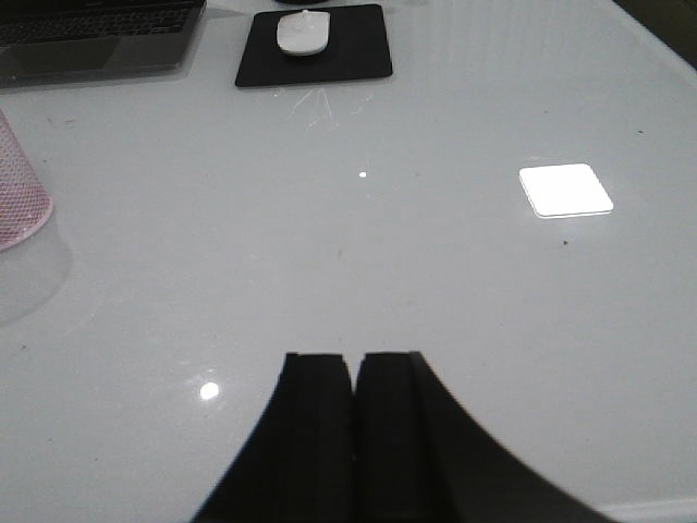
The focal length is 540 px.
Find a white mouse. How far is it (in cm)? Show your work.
Pixel: (303, 32)
Opposite edges: (277, 31), (328, 34)
Size in the image = √((328 − 277)² + (34 − 31)²) = 51 px
Physical size ≈ 5.9 cm
Distance = focal length × physical size / size in the image = 540 × 5.9 / 51 = 62.5 cm
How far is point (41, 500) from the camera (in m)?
0.256
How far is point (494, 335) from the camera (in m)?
0.309
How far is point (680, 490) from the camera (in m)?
0.241
